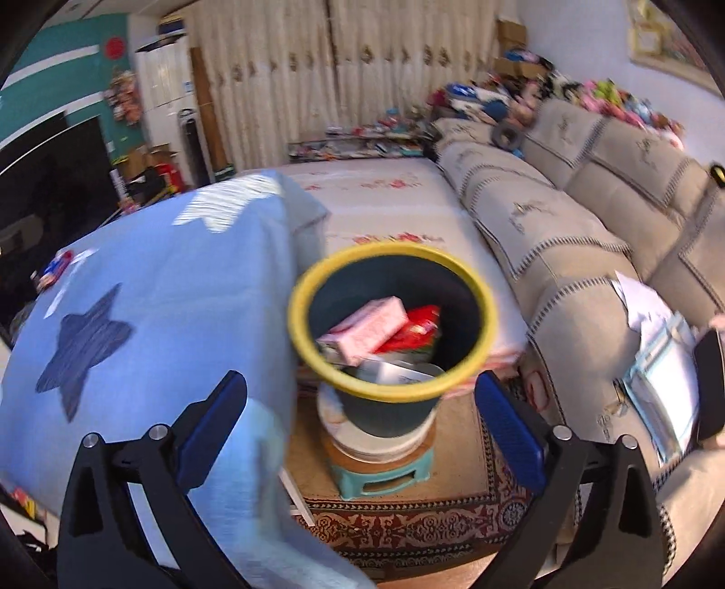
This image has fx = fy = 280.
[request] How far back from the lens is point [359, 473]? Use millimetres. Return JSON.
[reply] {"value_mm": 461}
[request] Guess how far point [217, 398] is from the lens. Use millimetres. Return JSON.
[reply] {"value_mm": 82}
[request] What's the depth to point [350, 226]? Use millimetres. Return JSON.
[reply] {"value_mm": 1365}
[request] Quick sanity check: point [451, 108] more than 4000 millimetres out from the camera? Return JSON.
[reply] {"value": false}
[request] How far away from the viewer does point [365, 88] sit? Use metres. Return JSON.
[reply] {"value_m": 2.173}
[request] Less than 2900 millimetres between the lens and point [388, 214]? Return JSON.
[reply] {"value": true}
